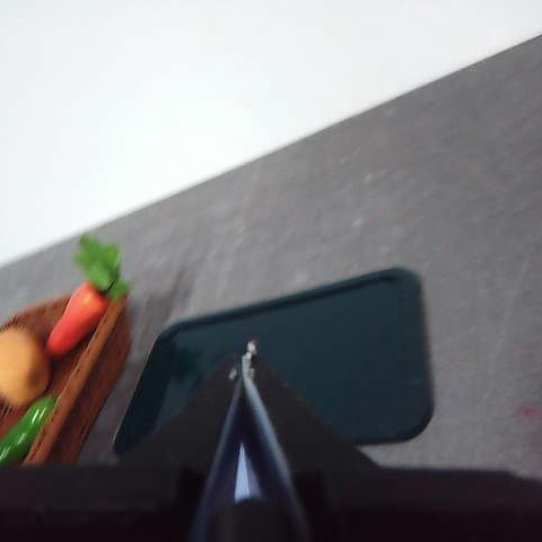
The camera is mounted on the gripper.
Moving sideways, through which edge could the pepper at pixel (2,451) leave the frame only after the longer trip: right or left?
right

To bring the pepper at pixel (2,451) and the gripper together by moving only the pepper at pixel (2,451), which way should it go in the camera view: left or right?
right

